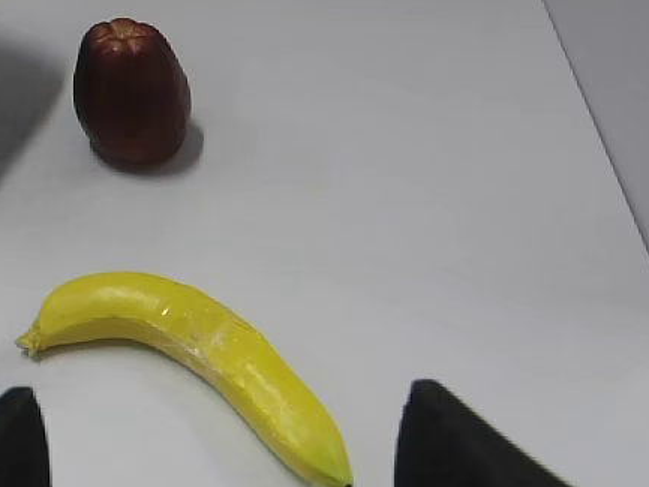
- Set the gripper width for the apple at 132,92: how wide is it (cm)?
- 6.9 centimetres
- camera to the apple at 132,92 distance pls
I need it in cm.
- 41.6 centimetres
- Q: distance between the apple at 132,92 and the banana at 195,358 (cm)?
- 16.2 centimetres
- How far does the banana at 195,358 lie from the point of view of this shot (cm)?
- 35.8 centimetres
